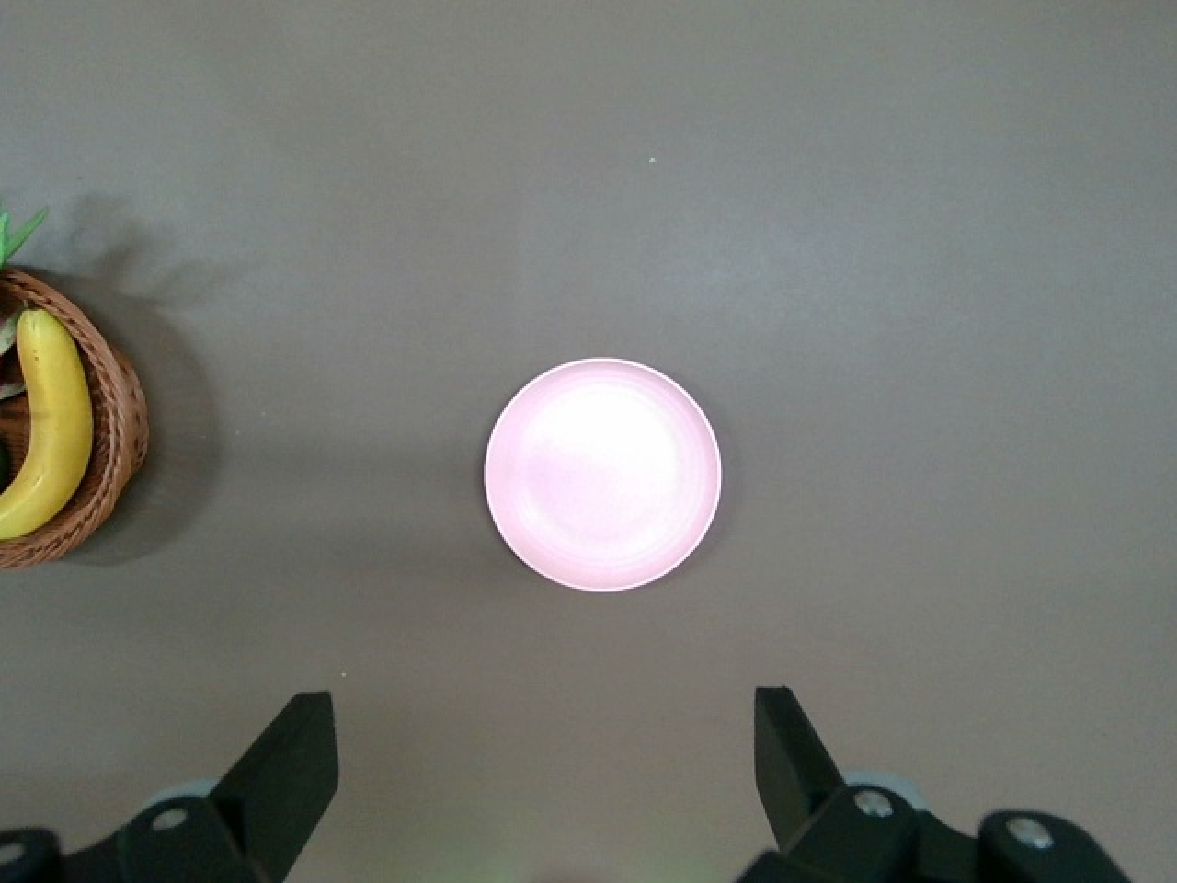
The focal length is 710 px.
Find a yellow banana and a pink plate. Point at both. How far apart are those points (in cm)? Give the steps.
Yellow banana: at (46, 429), depth ~ 56.5 cm
Pink plate: at (605, 475), depth ~ 60.8 cm
Difference in the image plane ~ 45.1 cm
Depth difference = 60.8 - 56.5 = 4.3 cm
Straight-line distance = sqrt(difference in the image plane**2 + depth difference**2) = sqrt(45.1**2 + 4.3**2) = 45.3 cm
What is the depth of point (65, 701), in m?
0.659
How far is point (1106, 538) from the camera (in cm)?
60.6
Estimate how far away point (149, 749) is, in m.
0.663
